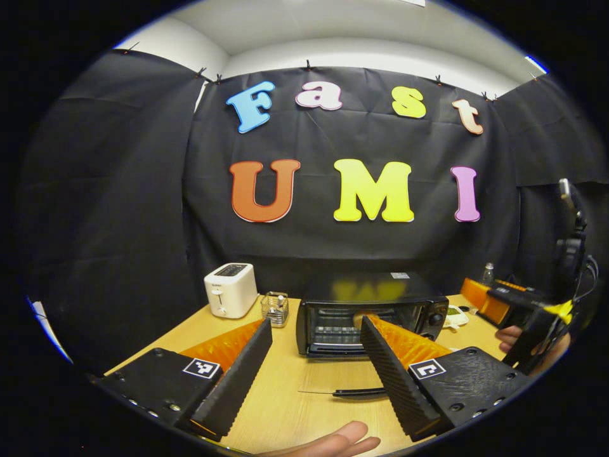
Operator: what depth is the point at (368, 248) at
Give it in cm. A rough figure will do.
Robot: Measured from the camera, the point at (368, 248) is 75 cm away.
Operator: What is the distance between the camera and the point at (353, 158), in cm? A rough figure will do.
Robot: The camera is separated from the point at (353, 158) by 77 cm.
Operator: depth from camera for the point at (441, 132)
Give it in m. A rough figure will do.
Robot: The estimated depth of the point at (441, 132) from the camera is 0.70 m.
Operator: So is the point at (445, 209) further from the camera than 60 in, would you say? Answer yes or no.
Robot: No.
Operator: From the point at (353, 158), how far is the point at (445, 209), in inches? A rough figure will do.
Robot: The real-world distance between the point at (353, 158) and the point at (445, 209) is approximately 18 in.
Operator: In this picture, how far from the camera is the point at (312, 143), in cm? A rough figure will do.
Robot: In this image, the depth of the point at (312, 143) is roughly 79 cm.
